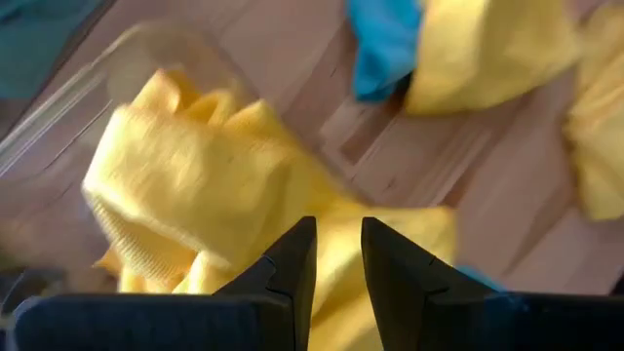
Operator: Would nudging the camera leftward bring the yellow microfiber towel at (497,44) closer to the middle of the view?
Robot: no
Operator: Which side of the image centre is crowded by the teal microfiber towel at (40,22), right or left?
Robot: left
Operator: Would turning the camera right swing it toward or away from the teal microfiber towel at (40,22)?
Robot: away from
